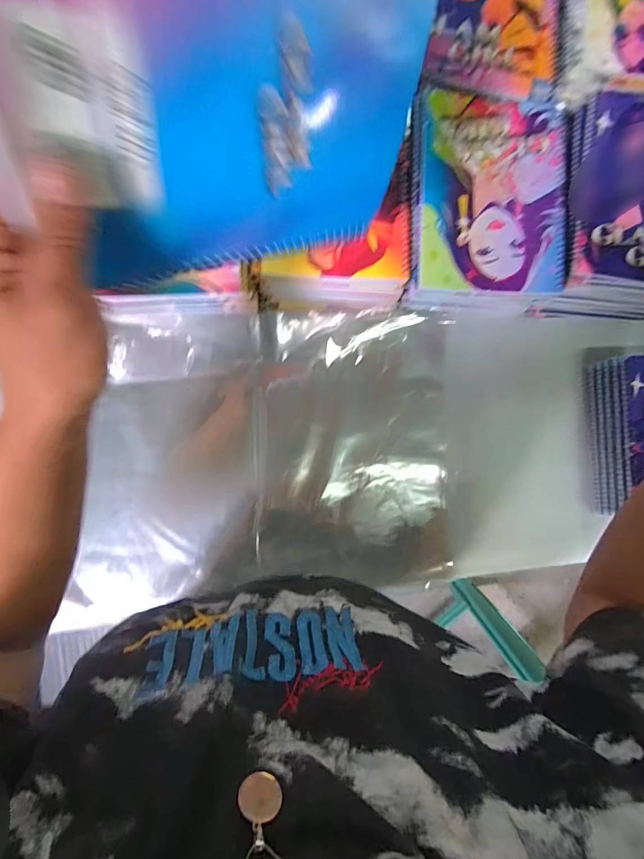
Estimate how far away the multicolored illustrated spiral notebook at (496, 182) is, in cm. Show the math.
Edges: (479, 96), (479, 304)
Actual size ≈ 21.1 cm
Size in the image = 304 - 96 = 208 px
Focal length ≈ 370 px
Distance = focal length · actual size / size in the image = 370 · 21.1 / 208 = 37.5 cm
